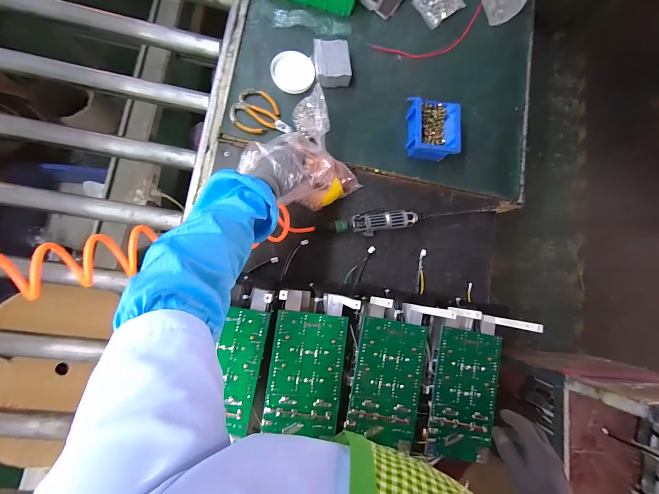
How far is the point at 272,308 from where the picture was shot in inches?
21.80

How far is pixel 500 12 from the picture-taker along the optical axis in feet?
2.540

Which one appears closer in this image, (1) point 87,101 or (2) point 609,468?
(2) point 609,468

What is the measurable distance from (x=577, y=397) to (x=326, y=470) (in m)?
1.127

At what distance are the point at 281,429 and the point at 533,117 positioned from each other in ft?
6.492

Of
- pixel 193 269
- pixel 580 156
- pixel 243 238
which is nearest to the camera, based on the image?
pixel 193 269

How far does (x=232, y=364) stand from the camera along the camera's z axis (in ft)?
1.514

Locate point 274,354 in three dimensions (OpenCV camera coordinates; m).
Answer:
(-0.094, 0.182, 0.473)

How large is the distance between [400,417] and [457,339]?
0.174 m

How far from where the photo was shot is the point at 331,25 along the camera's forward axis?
70.0 cm

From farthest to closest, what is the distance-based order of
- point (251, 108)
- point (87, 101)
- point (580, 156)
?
point (580, 156)
point (87, 101)
point (251, 108)

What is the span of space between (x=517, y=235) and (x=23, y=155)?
8.273ft

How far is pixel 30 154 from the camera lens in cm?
116.6

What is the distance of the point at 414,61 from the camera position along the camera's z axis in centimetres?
73.3

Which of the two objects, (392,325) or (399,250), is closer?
(392,325)

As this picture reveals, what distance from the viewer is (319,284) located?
0.623m

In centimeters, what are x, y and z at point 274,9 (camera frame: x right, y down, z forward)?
(-13.3, -57.2, 67.4)

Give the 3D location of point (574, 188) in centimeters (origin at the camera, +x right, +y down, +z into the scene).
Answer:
(146.2, -35.0, 166.3)

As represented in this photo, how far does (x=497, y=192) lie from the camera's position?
2.333ft

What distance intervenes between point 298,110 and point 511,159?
56.5 centimetres

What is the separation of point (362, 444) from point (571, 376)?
1.009 metres

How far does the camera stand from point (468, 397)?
512 mm
